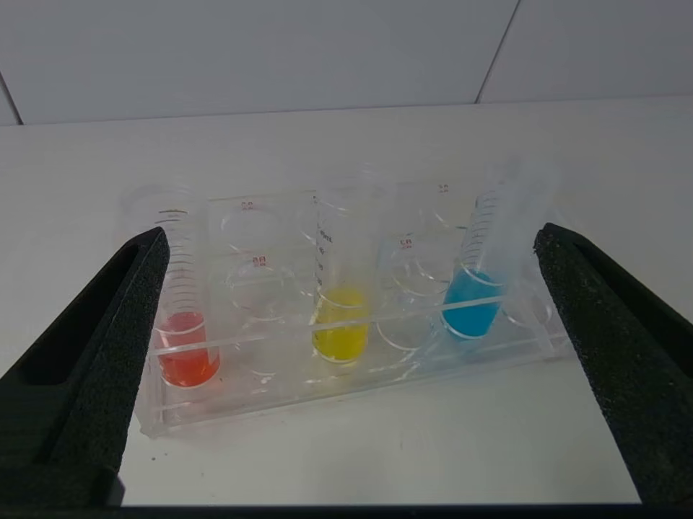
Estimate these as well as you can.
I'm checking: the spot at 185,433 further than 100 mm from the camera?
yes

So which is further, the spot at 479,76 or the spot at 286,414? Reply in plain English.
It's the spot at 479,76.

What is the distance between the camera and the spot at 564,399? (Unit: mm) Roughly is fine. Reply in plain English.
It's about 283 mm away.

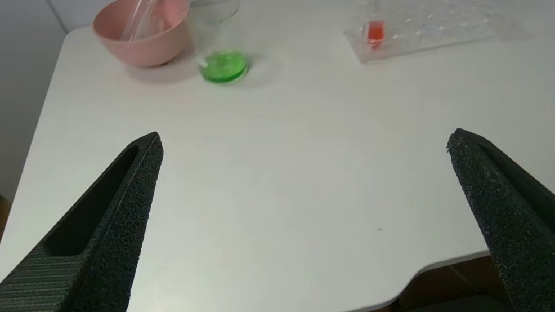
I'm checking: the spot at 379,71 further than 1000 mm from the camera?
no

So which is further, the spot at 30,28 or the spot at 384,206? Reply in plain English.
It's the spot at 30,28.

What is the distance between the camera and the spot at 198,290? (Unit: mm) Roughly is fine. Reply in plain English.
It's about 364 mm away.

